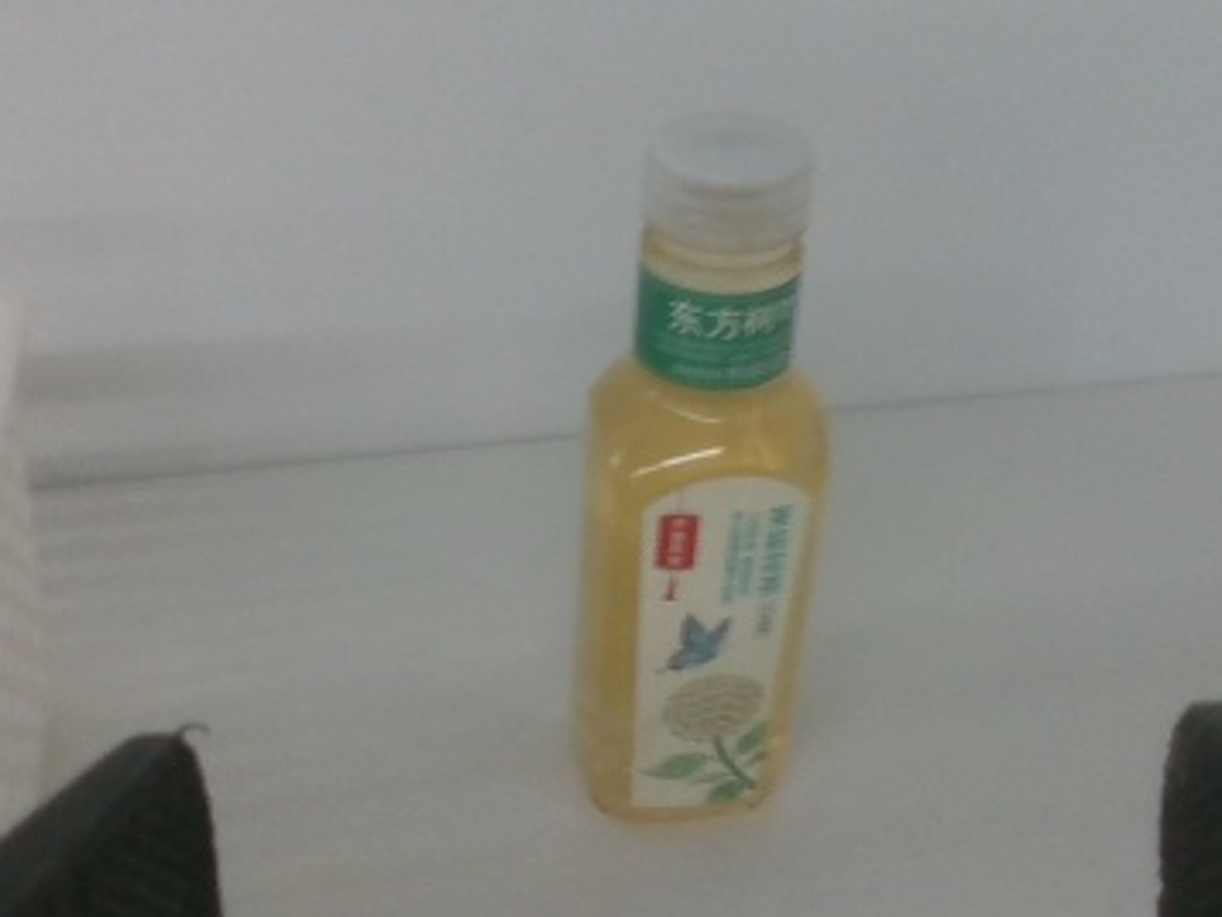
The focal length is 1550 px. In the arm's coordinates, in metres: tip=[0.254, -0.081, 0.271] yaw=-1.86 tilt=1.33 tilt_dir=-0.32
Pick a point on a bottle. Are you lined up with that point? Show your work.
Bottle: at (712, 420)
Spot straight below the gripper: below the image
Gap right in the image ≈ 0.027 m
Gap up in the image ≈ 0.238 m
Image right, in the arm's axes = (cos(yaw), sin(yaw)) = (cos(-1.86), sin(-1.86)) = (-0.285, -0.958)
Image up, in the arm's axes = (-sin(yaw), cos(yaw)) = (0.958, -0.285)
Move = gap right × image right + gap up × image up = 0.027 × (-0.285, -0.958) + 0.238 × (0.958, -0.285) = (0.220, -0.094) m
Target = tip + move = (0.254, -0.081) + (0.220, -0.094) = (0.474, -0.175) m
Distance to move = √(0.220² + (-0.094)²) = 0.239 m
Lined up (within 0.02 m)? 0.239 ≥ 0.02, so no
